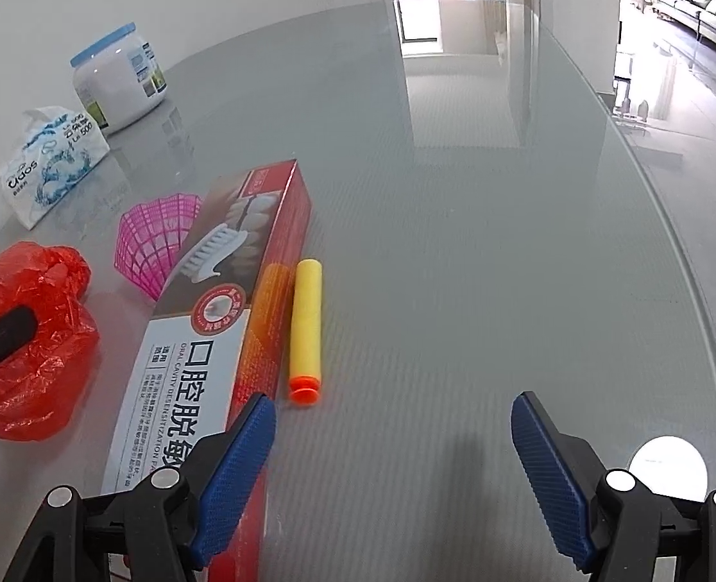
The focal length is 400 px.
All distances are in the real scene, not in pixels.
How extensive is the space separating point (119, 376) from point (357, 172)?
195 millimetres

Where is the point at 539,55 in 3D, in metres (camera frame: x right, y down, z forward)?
(0.207, -0.284, 0.372)

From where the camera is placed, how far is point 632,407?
0.12 metres

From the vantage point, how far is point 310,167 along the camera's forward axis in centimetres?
27.6

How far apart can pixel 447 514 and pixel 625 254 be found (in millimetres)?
153

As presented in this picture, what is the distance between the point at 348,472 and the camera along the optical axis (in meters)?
0.13

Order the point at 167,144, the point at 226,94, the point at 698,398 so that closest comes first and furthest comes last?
the point at 698,398
the point at 167,144
the point at 226,94

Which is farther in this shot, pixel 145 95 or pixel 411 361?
pixel 145 95

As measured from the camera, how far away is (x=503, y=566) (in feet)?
0.33

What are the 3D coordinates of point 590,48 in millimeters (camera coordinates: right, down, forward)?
(1174, -1298, 1512)

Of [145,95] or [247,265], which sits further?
[145,95]

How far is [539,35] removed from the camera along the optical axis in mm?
434

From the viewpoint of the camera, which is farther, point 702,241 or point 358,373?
point 702,241

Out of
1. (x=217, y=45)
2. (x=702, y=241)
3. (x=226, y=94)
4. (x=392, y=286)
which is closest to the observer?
(x=392, y=286)

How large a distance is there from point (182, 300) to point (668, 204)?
5.432ft

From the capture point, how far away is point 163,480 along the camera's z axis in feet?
0.24

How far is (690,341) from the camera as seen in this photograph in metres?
0.13

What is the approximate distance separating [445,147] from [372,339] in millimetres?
160

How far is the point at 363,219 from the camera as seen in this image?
0.733ft

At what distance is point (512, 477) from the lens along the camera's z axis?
11.8cm

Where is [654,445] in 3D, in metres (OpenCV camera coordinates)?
(0.110, 0.057, 0.109)

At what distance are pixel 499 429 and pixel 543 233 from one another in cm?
10.9

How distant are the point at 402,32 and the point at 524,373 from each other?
1.866 ft
